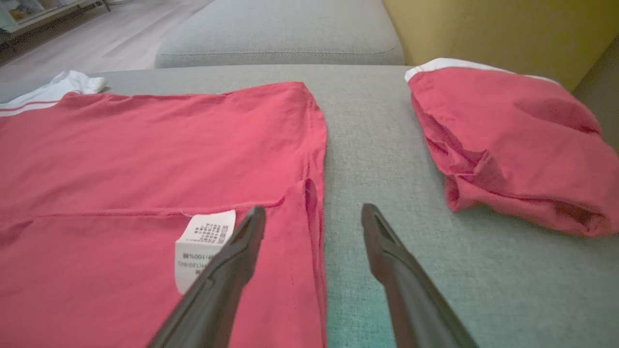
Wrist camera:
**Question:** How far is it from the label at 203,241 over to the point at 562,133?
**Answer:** It's about 23.6 cm.

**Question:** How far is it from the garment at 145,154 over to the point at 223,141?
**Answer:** It's about 6.4 cm.

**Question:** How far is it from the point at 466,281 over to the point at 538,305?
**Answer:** It's about 4.0 cm.

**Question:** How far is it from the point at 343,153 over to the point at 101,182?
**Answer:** It's about 18.8 cm.

